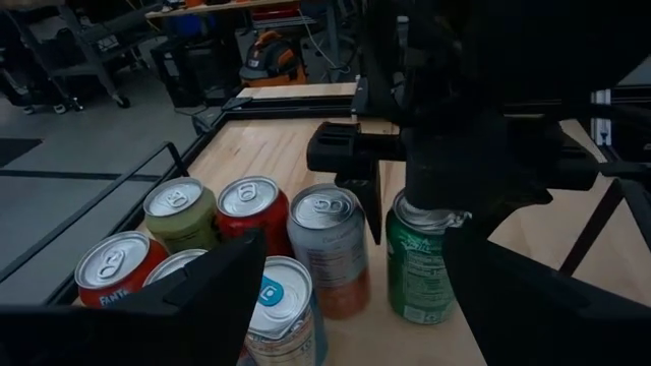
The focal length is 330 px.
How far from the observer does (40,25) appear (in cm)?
303.3

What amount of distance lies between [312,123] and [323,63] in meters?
2.625

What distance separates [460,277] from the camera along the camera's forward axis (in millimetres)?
96

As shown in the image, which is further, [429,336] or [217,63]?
[217,63]

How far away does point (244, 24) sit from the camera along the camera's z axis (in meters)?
3.374

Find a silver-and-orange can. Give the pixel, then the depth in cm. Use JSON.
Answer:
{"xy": [331, 244], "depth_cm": 26.1}

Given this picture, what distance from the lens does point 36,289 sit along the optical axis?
5.067 ft

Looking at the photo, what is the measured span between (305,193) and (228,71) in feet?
9.198

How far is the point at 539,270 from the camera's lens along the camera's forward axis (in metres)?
0.074

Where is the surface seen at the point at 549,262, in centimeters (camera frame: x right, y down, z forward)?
(26.0, 9.0, 38.2)

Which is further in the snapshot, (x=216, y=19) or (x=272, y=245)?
(x=216, y=19)

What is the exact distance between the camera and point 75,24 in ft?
9.236

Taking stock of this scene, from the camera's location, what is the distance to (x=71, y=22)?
109.97 inches

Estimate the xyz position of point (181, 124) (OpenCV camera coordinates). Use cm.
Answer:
(-121.3, -51.3, 272.4)

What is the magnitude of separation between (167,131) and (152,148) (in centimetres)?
25.3

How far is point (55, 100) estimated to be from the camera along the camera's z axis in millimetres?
3237

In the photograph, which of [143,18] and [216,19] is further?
[143,18]
